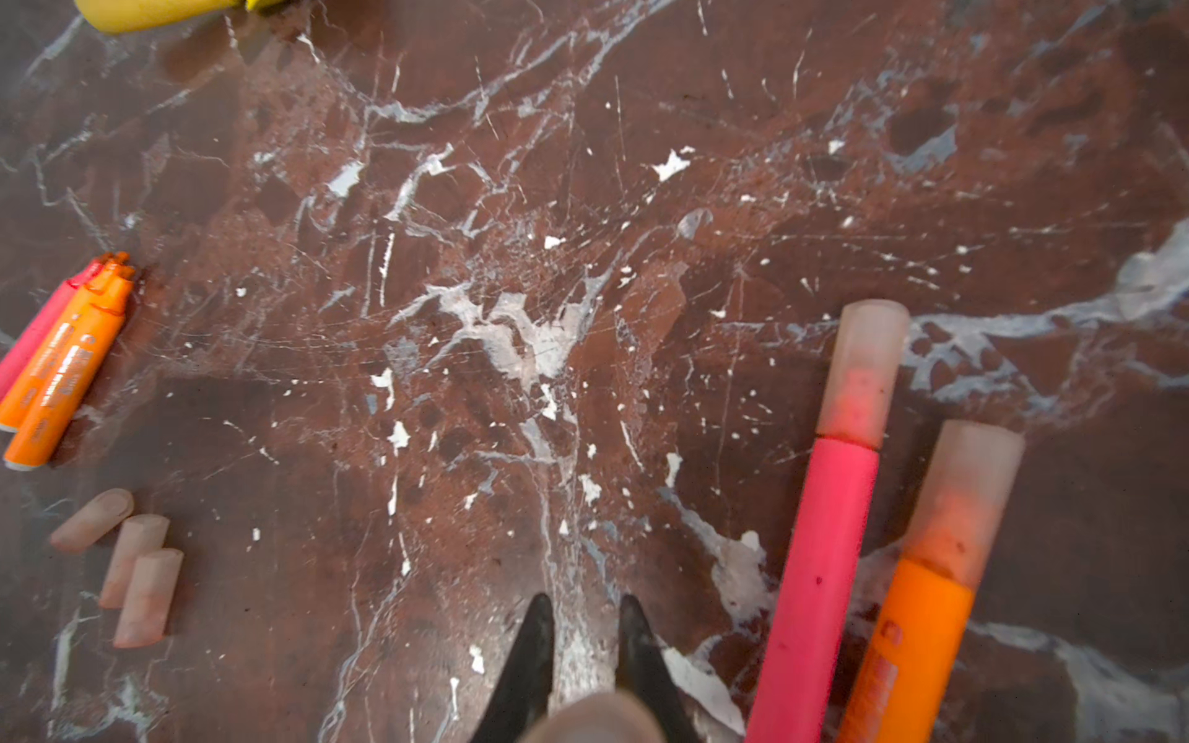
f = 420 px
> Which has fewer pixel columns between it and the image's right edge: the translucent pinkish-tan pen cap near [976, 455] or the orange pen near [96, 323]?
the translucent pinkish-tan pen cap
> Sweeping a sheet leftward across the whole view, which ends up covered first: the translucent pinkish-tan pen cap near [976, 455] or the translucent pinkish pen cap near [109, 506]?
the translucent pinkish-tan pen cap
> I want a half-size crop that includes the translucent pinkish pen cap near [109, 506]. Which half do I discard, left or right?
right
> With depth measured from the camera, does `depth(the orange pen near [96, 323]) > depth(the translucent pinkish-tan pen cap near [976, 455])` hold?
yes
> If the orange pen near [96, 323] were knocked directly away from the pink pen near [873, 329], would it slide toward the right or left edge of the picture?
left
